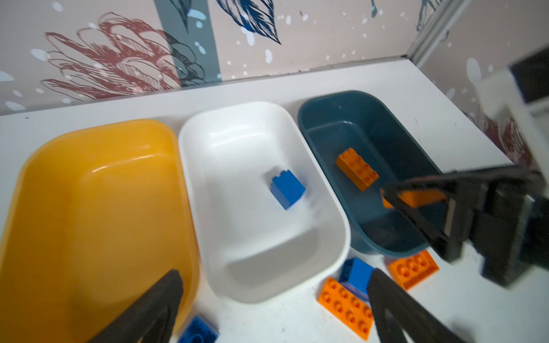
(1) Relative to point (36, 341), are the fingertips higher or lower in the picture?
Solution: higher
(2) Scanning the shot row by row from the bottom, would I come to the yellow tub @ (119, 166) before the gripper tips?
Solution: no
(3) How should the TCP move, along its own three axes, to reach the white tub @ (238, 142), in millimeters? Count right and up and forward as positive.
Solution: -57, -25, 255
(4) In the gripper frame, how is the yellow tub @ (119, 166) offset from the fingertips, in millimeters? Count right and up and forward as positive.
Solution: -228, -41, 200
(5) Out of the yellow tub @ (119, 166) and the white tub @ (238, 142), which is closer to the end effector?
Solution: white tub
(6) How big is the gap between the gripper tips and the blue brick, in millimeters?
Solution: 180
